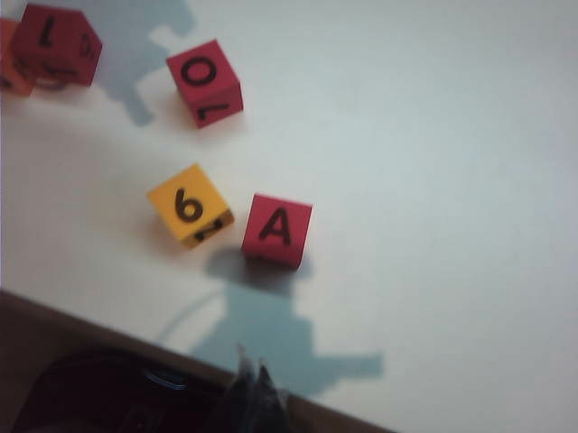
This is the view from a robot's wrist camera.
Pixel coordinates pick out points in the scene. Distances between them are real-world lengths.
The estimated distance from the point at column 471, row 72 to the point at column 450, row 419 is 34.6 centimeters.
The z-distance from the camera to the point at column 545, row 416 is 36.3 centimeters.
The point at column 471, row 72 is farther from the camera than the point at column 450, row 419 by 8.6 centimeters.
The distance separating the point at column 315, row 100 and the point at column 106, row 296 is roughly 27.6 centimeters.
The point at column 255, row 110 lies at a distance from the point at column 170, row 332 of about 22.9 centimeters.
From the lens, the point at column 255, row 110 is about 41.9 centimeters away.
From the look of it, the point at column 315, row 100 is 42.6 centimeters from the camera.
